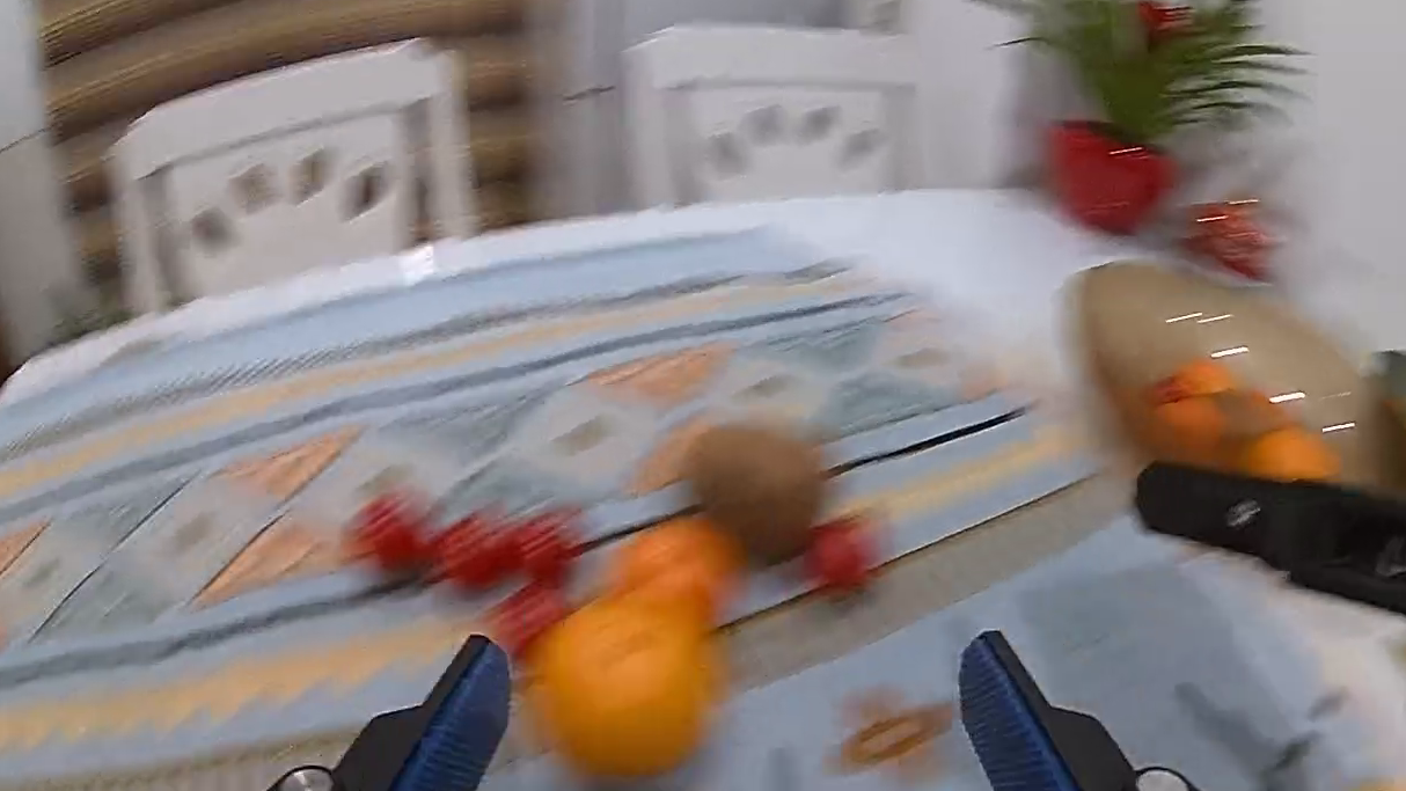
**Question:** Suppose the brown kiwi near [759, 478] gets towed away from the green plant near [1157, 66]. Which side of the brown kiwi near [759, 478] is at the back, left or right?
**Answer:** Right

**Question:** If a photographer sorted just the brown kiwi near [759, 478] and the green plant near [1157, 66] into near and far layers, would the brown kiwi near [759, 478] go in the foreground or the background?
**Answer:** The foreground

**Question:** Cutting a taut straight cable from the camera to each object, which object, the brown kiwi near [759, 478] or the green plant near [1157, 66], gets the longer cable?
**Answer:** The green plant

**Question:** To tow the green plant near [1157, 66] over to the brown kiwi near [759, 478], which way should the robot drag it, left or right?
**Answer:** Left

